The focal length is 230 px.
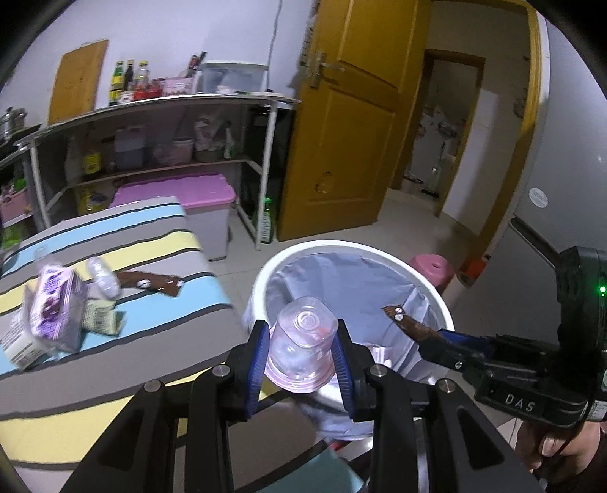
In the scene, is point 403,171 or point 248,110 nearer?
point 248,110

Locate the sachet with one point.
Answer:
(406, 322)

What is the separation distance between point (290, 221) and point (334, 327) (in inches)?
43.83

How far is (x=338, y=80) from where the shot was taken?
80.6 centimetres

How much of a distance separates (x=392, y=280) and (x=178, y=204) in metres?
0.386

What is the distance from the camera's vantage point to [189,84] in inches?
30.45

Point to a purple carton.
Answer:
(52, 303)

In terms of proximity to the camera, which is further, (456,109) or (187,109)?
(456,109)

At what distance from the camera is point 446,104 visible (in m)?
2.246

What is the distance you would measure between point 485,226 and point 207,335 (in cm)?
130.6

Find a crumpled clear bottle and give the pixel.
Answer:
(102, 278)

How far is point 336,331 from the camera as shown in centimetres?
11.7

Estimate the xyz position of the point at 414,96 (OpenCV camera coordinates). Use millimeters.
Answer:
(736, -1095, 1079)

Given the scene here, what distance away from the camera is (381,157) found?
1.291m

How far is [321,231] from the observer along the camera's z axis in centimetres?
138.1

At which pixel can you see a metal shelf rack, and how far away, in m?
(151, 132), 0.864 m

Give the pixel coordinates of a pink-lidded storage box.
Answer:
(182,200)

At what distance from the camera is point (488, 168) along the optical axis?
1579mm

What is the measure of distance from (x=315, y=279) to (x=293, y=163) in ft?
2.648

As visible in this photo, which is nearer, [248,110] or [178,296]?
[178,296]

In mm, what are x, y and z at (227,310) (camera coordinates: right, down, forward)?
(-72, 44, 217)

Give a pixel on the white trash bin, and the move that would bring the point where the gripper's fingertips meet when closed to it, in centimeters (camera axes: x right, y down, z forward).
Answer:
[265, 273], offset (-4.0, -2.5, 13.0)

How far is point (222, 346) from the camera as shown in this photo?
18.4cm
